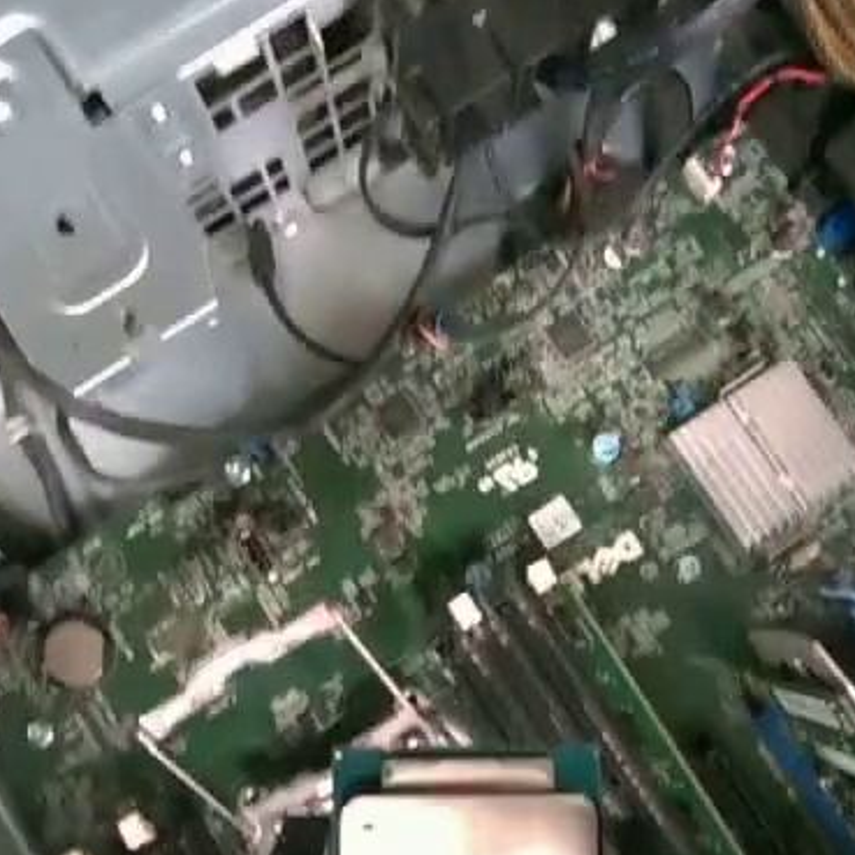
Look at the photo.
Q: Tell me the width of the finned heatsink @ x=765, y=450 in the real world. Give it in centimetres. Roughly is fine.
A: 4
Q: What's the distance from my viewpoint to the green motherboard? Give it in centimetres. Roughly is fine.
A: 28
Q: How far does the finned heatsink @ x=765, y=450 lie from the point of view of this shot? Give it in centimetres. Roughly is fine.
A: 27
